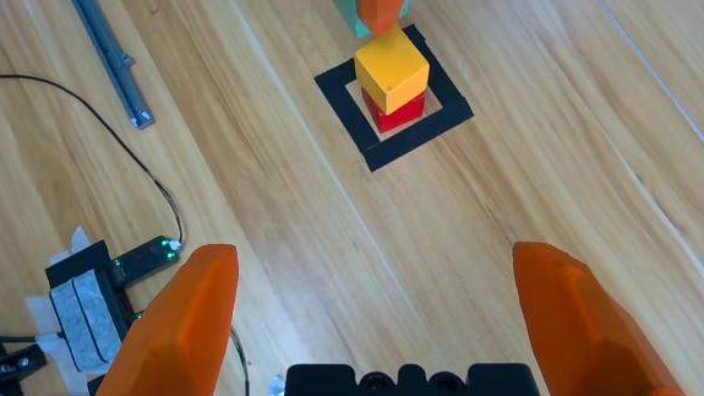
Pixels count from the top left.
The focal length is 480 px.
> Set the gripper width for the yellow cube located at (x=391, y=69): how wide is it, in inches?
1.9 inches
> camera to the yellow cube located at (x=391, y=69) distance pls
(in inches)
13.4 inches
